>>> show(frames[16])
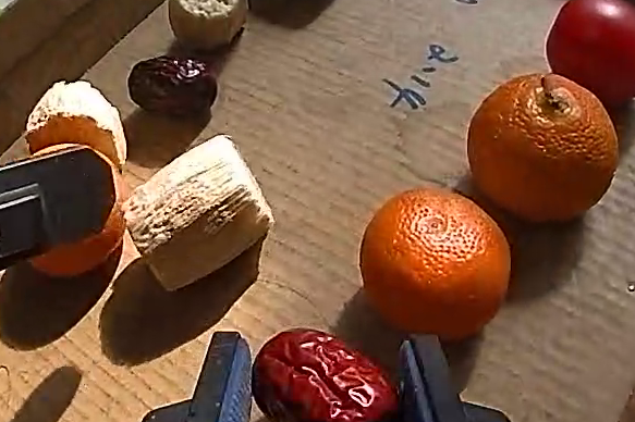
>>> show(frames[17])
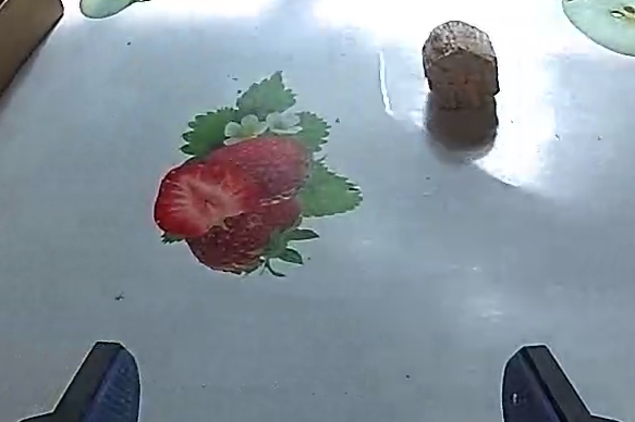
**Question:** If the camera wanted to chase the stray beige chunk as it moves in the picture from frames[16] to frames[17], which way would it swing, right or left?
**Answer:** right

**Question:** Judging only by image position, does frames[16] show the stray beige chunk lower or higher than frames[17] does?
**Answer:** lower

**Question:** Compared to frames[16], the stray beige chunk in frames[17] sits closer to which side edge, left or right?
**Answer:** right

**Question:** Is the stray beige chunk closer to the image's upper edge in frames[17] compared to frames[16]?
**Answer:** yes

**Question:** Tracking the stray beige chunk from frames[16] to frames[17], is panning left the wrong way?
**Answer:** yes

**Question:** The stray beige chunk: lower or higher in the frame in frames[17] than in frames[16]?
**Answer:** higher

